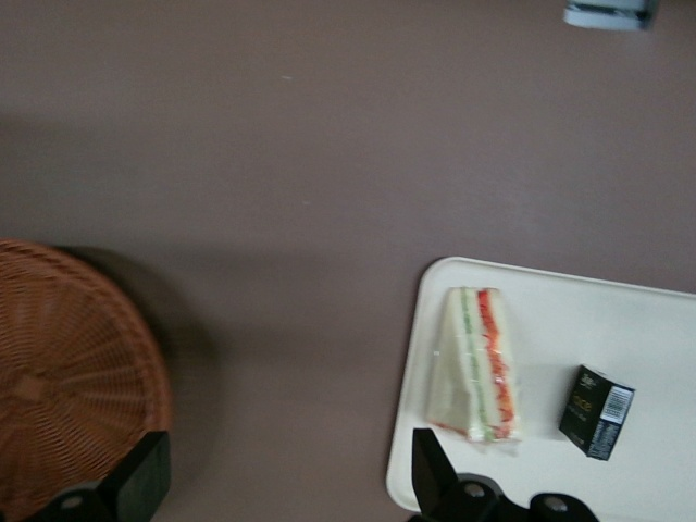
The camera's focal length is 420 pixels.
Please report the distance between the lens and point column 609, row 390. Give it in centimeters. Number only.
38.2
How far into the scene is point column 90, row 315, counting from the camera? Give it in centimeters. Number only.
40.2
Please tell me the depth of point column 672, row 395 as seen from the camera. Give it in centimeters. Number only.
43.5
please estimate depth for point column 309, row 186
Give it in centimeters. Number only.
41.2
Give me the depth of point column 473, row 48. Give it in centimeters. Number only.
40.4
What's the distance from my viewpoint to point column 498, row 106? Give it in centimeters. Number only.
40.8
Guess how far point column 294, row 78 is from the lens. Give it in centimeters. Number only.
40.4
